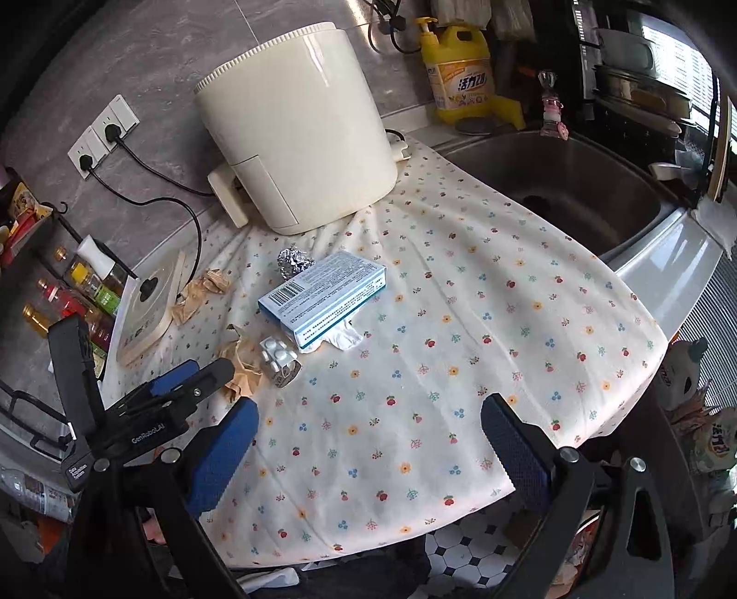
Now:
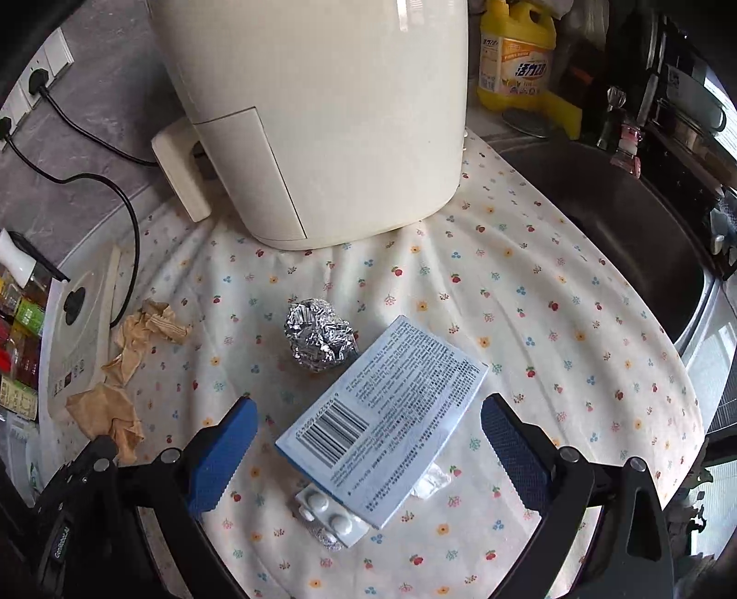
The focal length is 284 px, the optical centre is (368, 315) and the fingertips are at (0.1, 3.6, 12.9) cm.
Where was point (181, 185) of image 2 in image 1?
[229, 205]
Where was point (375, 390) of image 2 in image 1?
[313, 276]
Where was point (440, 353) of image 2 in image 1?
[355, 261]
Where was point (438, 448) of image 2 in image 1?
[338, 298]
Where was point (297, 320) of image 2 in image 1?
[283, 256]
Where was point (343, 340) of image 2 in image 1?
[305, 262]
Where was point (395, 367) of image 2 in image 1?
[327, 267]
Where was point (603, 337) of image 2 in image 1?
[494, 248]
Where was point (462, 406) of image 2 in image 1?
[360, 281]
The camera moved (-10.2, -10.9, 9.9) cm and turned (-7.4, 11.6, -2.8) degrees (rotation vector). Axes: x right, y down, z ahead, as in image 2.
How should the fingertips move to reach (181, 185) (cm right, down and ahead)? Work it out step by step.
In image 1: (229, 205)
Lens distortion: too large to triangulate
Estimated depth ≈ 20.1 cm
Right of the camera ≈ -17.4 cm
Down from the camera ≈ -12.1 cm
From the fingertips = (right, down, depth) - fingertips = (-17.4, -12.1, 20.1) - (0.1, 3.6, 12.9) = (-17.5, -15.7, 7.2) cm
Between the fingers? no
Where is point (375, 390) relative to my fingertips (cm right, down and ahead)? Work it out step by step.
In image 1: (313, 276)
Lens distortion: small
With the camera's turn undone = (313, 276) rotated by (7.4, -11.6, 2.8) degrees = (251, 229)
Shift in y = 229 - 390 = -161 px
Pixels from centre = 229 - 315 = -86 px
Depth = (focal length × move down - pixels from centre × move ahead) / shift = (284 × (-10.9) - (-86) × 9.9) / (-161) = (-3095.6 - (-851.4)) / (-161) = -2244.2 / (-161) = 13.9 cm
Right of the camera = (x - centre x) × depth / focal length = (375 - 368) × 13.9 / 284 = 0.3 cm
Down from the camera = (y - centre y) × depth / focal length = (390 - 315) × 13.9 / 284 = 3.7 cm
From the fingertips = (right, down, depth) - fingertips = (0.3, 3.7, 13.9) - (0.1, 3.6, 12.9) = (0.2, 0.1, 1.0) cm
Between the fingers? maybe
